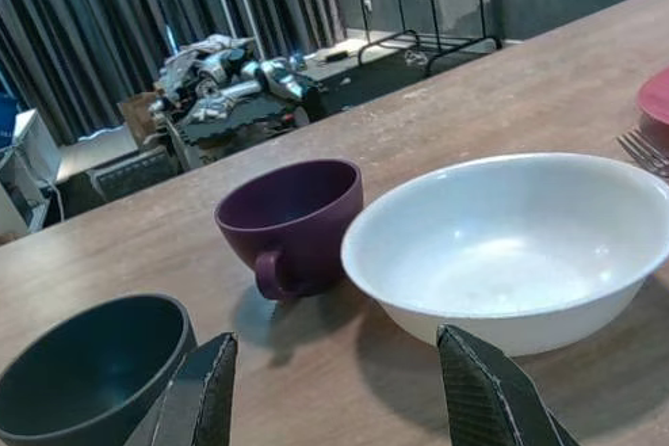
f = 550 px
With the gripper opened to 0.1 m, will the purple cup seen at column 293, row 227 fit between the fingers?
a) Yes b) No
a)
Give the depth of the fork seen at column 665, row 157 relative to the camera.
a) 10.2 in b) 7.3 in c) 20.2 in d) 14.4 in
d)
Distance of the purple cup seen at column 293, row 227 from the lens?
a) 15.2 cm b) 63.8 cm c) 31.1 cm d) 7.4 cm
c)
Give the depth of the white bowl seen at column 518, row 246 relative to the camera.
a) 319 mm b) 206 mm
a)
